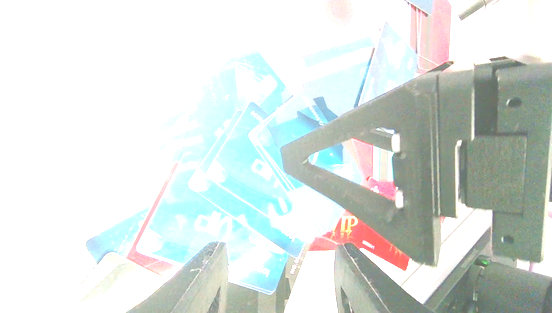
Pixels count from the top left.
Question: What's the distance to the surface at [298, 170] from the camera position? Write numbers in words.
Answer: fourteen centimetres

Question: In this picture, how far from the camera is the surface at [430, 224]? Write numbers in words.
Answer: ten centimetres

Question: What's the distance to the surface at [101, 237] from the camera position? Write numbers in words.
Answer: thirteen centimetres

